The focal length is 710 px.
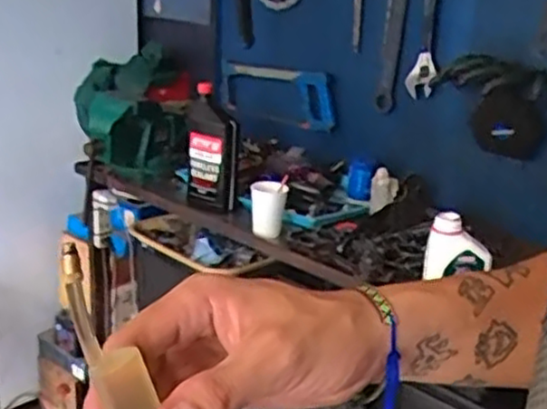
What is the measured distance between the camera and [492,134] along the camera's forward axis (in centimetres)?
132.8

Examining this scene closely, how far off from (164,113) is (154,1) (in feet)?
1.855

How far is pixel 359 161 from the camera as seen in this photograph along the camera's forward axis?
1527 mm

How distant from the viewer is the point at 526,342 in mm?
394

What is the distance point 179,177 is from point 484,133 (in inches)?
29.44

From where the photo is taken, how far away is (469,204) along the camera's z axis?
138.2 cm

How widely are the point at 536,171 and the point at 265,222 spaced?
521 millimetres

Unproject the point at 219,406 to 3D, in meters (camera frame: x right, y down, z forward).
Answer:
(-0.021, 0.081, 0.286)

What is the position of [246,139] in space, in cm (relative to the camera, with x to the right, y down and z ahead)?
(-6.8, -16.5, 181.4)

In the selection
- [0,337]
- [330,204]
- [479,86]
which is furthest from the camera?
[0,337]

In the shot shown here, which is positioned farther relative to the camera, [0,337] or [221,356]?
[0,337]

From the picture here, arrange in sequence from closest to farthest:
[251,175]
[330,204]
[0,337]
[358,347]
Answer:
[358,347] < [330,204] < [251,175] < [0,337]

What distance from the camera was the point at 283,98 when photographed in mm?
1817

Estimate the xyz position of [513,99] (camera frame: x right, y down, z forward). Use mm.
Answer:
(455, -200, 1331)

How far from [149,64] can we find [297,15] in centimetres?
50.8

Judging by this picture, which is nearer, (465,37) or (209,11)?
(465,37)

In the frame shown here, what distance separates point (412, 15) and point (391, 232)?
0.470 m

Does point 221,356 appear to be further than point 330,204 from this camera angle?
No

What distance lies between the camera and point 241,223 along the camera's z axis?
1.601 metres

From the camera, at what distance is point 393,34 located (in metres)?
1.518

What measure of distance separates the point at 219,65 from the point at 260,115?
0.263m

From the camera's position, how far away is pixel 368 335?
0.339 meters

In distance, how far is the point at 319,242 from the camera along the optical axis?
130.2cm
